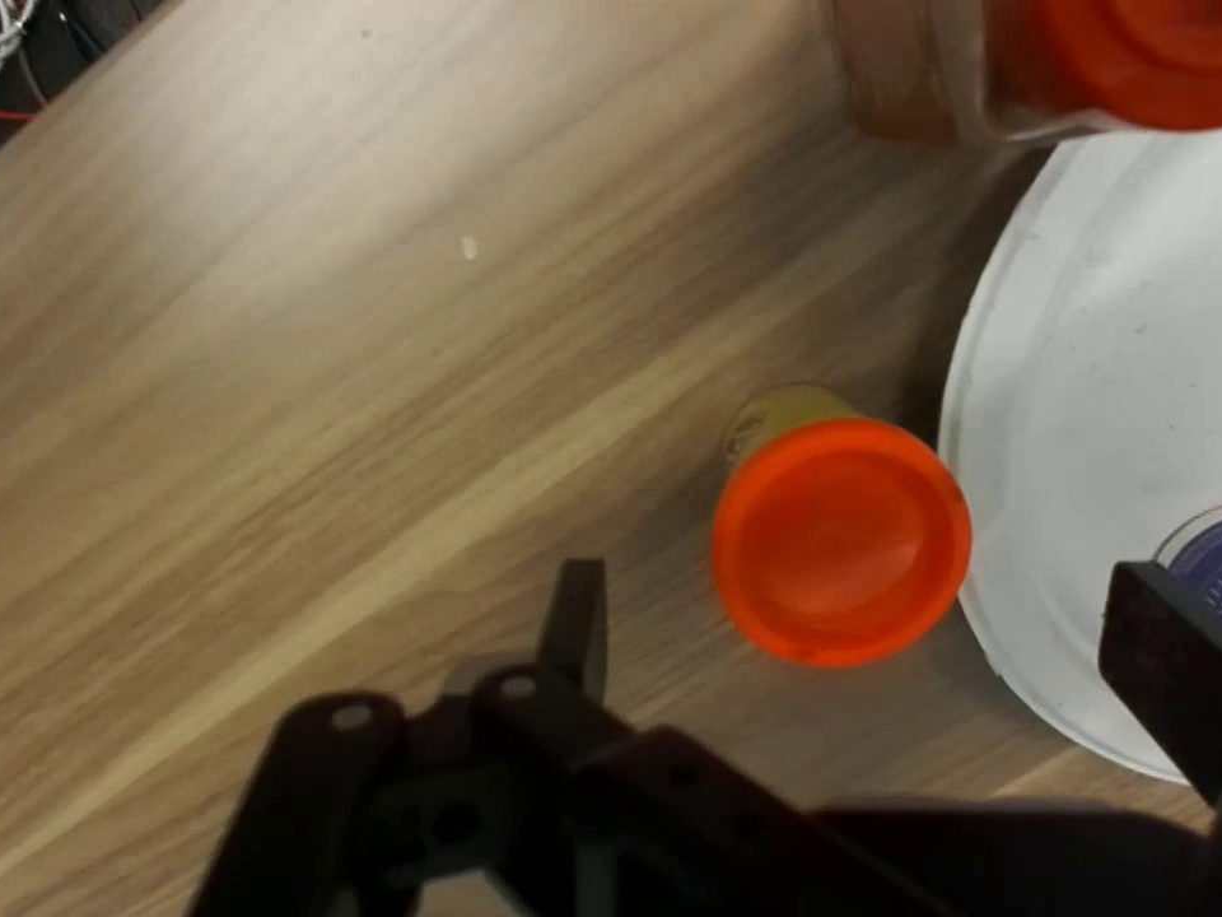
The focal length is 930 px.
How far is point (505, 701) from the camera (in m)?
0.111
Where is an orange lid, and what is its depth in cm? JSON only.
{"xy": [839, 524], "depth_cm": 18.2}
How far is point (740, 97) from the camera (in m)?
0.202
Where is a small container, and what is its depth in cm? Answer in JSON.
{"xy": [975, 71], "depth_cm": 12.4}
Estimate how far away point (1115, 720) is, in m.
0.246
